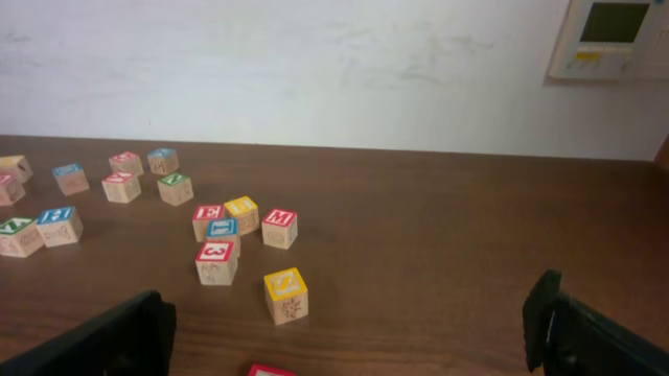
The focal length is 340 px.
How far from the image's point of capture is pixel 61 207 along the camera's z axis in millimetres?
437

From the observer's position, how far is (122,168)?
490 mm

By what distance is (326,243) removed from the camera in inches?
15.28

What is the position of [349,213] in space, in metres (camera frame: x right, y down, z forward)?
(0.024, 0.035, 0.444)

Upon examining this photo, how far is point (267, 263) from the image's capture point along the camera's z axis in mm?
356

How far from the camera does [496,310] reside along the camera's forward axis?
1.016 feet

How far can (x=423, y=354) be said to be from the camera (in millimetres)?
269

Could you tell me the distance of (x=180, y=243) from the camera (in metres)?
0.379

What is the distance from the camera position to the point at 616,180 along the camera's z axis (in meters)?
0.548

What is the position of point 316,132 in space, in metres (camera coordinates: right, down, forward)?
(-0.028, -0.100, 0.617)

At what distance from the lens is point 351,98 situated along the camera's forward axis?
58.4 centimetres

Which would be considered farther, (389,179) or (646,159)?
(646,159)

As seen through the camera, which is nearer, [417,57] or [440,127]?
[417,57]

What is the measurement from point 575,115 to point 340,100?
1.345 ft

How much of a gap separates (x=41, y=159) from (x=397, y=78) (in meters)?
0.608

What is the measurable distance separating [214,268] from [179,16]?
0.424 m

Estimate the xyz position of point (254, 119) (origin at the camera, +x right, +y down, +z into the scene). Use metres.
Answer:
(-0.138, -0.121, 0.610)

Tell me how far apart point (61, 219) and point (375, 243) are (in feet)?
1.129

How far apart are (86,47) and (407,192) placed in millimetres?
572

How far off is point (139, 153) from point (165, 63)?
161mm

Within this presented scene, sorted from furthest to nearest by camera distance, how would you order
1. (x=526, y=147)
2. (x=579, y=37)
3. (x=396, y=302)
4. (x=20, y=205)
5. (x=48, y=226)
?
(x=526, y=147)
(x=579, y=37)
(x=20, y=205)
(x=48, y=226)
(x=396, y=302)

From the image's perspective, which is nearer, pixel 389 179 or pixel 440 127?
pixel 389 179

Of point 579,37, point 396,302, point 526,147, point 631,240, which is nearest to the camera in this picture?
point 396,302
